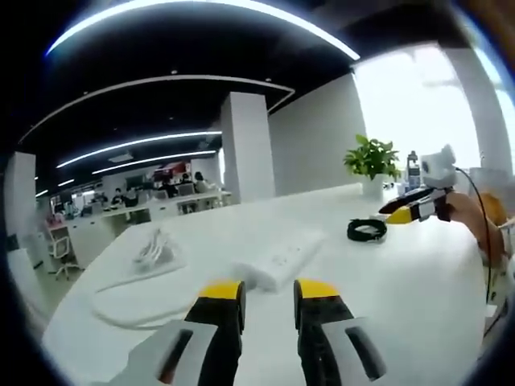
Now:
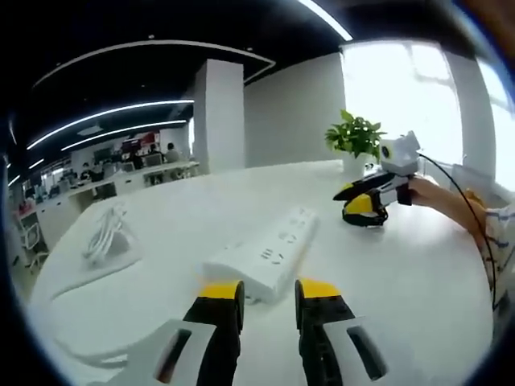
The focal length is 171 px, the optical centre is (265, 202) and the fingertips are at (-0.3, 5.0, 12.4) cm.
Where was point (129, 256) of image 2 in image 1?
[176, 262]
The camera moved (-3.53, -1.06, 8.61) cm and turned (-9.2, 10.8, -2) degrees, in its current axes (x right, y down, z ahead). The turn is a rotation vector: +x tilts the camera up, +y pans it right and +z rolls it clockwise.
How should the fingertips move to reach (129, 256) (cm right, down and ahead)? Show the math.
Match in image 1: (176, 262)
Lens distortion: too large to triangulate
Depth by eye ≈ 17.7 cm
Right of the camera ≈ -19.3 cm
Down from the camera ≈ 7.7 cm
Offset = (right, down, depth) - fingertips = (-19.3, 7.7, 17.7) - (-0.3, 5.0, 12.4) = (-19.0, 2.7, 5.3) cm
Would the fingertips close on that exact spot? no
